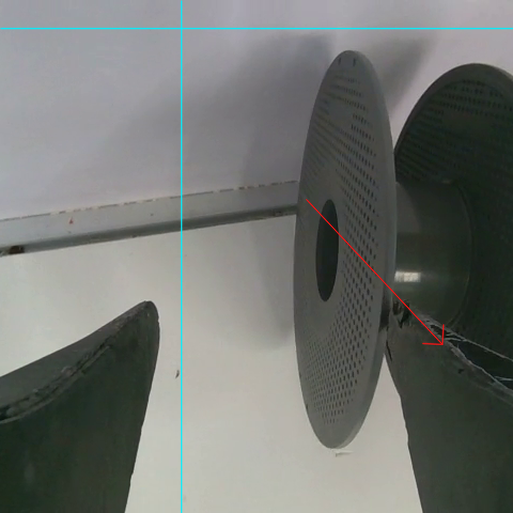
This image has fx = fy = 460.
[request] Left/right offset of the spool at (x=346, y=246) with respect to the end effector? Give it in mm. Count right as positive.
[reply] +30
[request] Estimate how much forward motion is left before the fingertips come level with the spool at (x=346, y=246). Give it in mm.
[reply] 41
